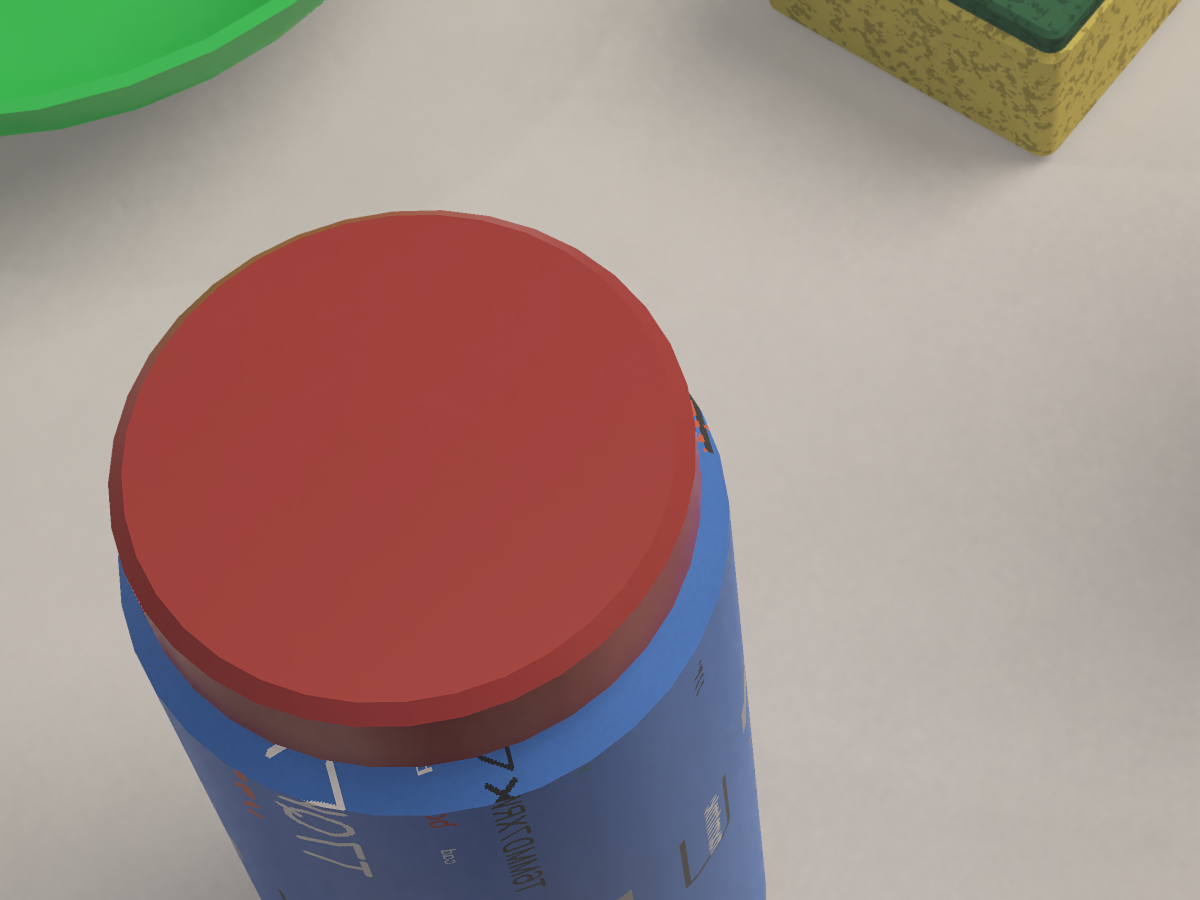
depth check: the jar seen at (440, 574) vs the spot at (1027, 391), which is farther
spot at (1027, 391)
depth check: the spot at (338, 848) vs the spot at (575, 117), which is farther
spot at (575, 117)
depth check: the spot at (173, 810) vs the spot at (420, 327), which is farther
spot at (173, 810)
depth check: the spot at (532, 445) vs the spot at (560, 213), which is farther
spot at (560, 213)
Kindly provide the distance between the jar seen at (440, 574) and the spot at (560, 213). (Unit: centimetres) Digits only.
21.5
